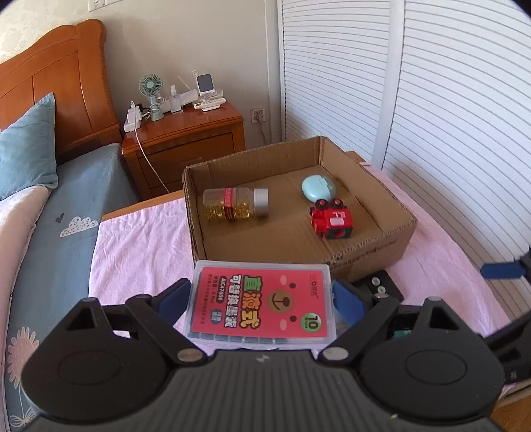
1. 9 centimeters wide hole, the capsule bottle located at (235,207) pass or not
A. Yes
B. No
A.
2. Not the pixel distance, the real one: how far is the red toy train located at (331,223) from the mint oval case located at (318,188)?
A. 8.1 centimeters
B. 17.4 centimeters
A.
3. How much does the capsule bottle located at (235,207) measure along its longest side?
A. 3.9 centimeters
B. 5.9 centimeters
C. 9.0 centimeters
C.
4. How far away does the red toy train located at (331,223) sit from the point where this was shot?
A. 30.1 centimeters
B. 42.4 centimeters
A.
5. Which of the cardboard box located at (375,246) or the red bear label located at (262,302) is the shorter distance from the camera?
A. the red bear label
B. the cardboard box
A.
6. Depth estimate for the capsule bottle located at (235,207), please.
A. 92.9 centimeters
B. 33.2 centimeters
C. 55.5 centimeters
B.
